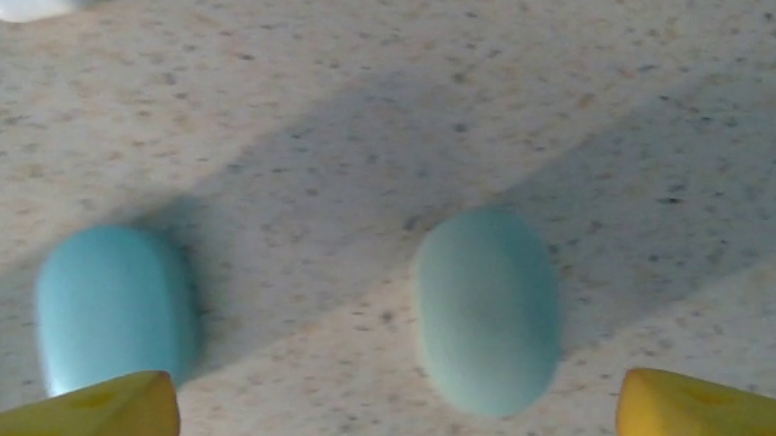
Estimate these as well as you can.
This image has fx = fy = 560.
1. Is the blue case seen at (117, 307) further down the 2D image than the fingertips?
no
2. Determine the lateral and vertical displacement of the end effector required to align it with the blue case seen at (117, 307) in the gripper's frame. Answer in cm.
left 8.0 / down 2.8
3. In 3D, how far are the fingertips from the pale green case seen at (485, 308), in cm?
6.9
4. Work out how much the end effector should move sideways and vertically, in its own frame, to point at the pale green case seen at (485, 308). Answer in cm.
right 2.6 / down 2.7
